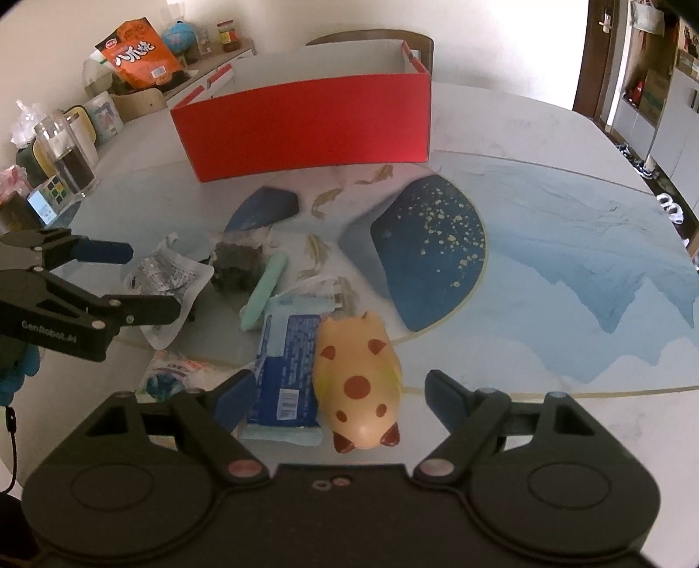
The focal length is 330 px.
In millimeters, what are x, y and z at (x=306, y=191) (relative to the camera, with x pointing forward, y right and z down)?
(303, -39, -113)

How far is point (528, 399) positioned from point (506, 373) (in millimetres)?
23

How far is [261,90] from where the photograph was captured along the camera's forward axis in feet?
0.790

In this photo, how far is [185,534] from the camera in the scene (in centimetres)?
3.8

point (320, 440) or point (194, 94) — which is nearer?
point (320, 440)

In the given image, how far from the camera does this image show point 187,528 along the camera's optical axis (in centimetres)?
3.9

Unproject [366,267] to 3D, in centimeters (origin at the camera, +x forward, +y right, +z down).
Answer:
(24.0, 1.5, -2.9)

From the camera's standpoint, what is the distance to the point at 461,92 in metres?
0.434

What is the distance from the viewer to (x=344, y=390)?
11.2 cm

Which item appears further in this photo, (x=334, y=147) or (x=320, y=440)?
(x=334, y=147)

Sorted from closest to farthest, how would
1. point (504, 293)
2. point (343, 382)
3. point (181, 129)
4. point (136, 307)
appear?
point (343, 382)
point (136, 307)
point (504, 293)
point (181, 129)

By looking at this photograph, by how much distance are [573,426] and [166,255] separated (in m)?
0.237

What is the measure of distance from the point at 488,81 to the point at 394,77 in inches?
37.43

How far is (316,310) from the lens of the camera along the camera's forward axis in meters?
0.201

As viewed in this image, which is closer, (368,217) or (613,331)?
(613,331)

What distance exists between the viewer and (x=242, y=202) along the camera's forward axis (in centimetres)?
30.6

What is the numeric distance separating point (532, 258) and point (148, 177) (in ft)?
1.578

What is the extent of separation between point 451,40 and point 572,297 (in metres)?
1.033

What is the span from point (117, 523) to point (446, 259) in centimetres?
24.3

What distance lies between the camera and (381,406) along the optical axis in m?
0.111

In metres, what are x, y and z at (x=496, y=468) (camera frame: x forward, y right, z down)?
(0.055, 0.030, 0.032)

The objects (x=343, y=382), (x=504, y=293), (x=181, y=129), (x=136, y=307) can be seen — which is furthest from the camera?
(x=181, y=129)

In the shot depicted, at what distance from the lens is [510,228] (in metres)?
0.253
